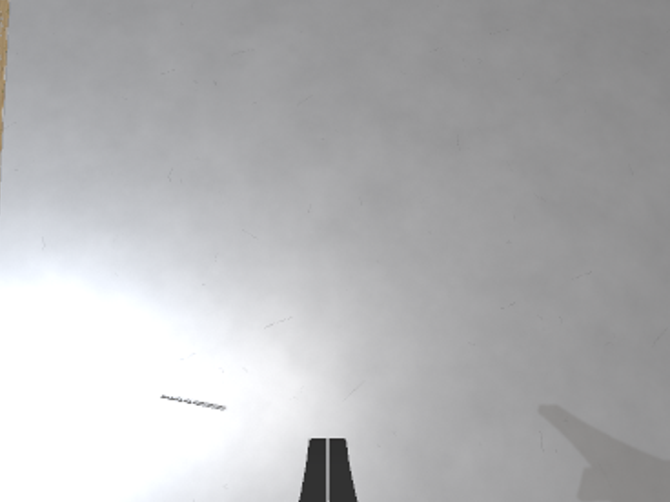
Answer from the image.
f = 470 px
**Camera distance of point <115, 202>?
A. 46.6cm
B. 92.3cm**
A

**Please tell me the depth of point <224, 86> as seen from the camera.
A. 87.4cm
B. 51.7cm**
B

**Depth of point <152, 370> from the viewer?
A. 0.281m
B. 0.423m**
B

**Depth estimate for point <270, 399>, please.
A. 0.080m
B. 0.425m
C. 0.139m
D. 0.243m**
B

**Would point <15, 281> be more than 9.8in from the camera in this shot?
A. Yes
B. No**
A

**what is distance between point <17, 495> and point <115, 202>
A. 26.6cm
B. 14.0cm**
A

